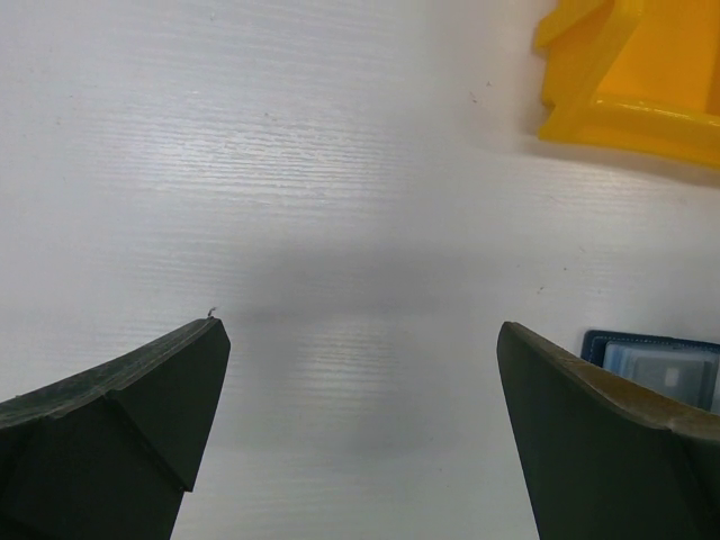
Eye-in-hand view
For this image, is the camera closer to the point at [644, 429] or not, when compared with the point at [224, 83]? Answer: Yes
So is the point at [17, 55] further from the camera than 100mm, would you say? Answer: Yes
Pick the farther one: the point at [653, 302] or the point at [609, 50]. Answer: The point at [653, 302]
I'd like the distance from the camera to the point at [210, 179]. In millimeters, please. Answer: 236mm
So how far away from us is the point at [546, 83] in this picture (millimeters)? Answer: 247mm
